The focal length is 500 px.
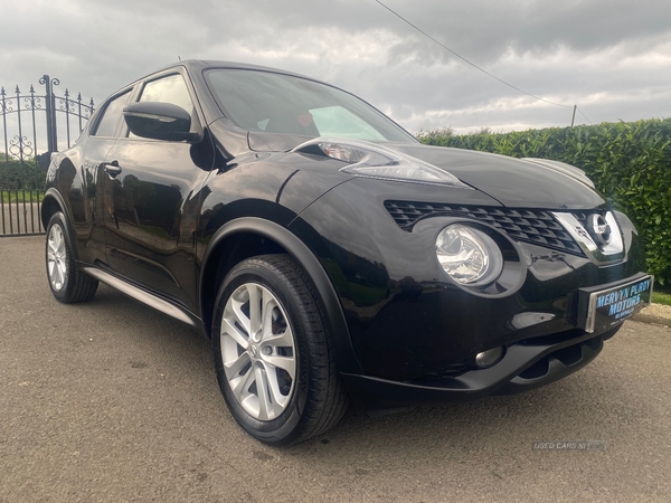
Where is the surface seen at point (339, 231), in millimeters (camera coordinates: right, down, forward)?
(13, -67, 1699)

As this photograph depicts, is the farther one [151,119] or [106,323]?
[106,323]

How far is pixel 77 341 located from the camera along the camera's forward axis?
318cm

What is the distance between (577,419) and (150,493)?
6.01 feet

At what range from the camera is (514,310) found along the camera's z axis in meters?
1.63

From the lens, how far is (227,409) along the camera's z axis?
7.62 ft

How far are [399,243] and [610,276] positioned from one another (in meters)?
0.90

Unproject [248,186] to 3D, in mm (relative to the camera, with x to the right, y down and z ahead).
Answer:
(-358, -270, 2055)

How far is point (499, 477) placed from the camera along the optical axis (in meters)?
1.83

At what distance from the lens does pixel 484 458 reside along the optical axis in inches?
77.0

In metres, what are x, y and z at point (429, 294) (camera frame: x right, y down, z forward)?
(0.30, 0.14, 1.58)

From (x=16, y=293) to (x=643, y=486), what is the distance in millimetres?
4709

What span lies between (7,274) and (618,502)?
563cm

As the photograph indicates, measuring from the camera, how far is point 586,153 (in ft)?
17.1

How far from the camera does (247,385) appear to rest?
2.12 metres

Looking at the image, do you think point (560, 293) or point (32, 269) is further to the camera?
point (32, 269)

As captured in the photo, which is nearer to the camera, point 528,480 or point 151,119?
point 528,480

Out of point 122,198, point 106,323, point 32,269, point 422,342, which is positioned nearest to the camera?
point 422,342

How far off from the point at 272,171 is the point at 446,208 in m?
0.72

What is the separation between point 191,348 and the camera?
3.12 metres

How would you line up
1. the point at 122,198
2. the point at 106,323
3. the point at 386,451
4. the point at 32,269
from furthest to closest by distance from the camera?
1. the point at 32,269
2. the point at 106,323
3. the point at 122,198
4. the point at 386,451

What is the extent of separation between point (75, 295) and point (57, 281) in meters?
0.31

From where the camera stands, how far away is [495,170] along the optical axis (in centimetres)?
199
